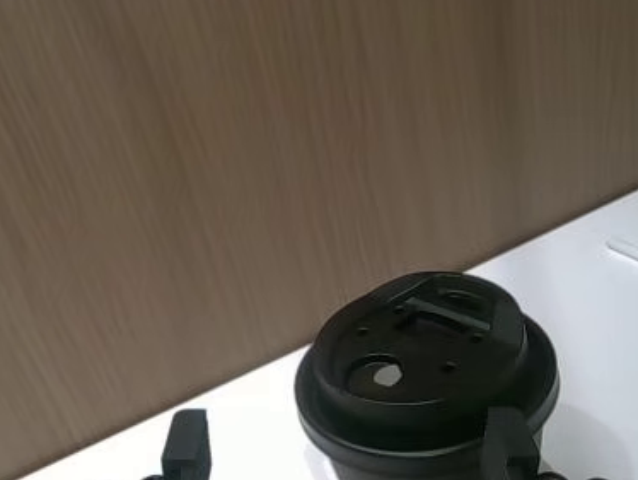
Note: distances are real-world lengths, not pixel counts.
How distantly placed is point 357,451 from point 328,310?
229 mm

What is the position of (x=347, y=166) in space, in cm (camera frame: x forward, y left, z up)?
(38.7, -1.6, 4.1)

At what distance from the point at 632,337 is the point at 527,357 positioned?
185mm

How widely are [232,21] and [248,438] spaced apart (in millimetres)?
212

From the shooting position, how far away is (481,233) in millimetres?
455

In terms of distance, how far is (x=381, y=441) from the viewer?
185mm

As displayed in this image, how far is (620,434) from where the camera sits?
11.71 inches

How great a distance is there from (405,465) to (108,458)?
0.763 feet

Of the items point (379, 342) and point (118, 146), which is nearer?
point (379, 342)

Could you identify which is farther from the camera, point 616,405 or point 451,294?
point 616,405

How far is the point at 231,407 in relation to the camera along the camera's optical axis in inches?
14.95

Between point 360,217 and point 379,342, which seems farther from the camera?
point 360,217

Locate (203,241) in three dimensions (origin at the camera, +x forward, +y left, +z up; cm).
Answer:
(36.3, 6.2, -0.1)

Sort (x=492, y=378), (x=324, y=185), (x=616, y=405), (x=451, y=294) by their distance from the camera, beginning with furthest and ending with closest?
(x=324, y=185) → (x=616, y=405) → (x=451, y=294) → (x=492, y=378)

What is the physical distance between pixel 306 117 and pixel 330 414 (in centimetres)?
20.2

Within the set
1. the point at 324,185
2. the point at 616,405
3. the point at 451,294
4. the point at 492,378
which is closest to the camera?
the point at 492,378

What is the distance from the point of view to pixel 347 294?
420mm

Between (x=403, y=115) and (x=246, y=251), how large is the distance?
0.392 feet

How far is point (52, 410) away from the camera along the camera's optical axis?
35.6 centimetres

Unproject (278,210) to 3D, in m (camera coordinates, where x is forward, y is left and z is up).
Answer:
(0.377, 0.022, 0.016)

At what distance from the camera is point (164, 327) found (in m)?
0.370

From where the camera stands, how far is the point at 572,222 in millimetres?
481

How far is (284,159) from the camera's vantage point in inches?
14.49
